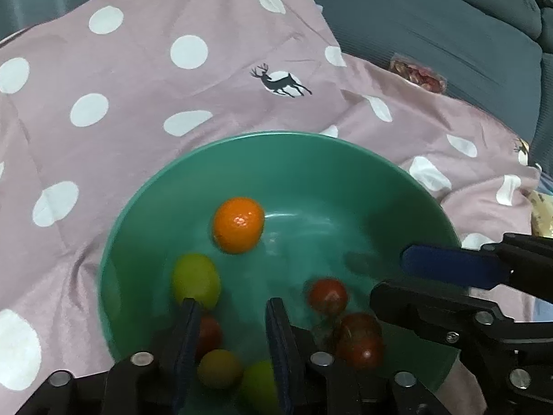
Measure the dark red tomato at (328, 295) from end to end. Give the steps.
Actual span ≈ 2.6 cm
Edges: (320, 313), (337, 279)
Span in pixels = √((337 - 320)² + (313 - 279)²) = 38 px
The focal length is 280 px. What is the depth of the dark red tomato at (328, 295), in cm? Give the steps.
Distance from the camera = focal length · actual span / span in pixels = 280 · 2.6 / 38 = 19.2 cm
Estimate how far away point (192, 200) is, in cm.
20.6
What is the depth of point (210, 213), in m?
0.220
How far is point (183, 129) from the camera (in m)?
0.348
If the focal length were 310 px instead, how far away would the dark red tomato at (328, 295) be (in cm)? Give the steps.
Distance from the camera = focal length · actual span / span in pixels = 310 · 2.6 / 38 = 21.2 cm
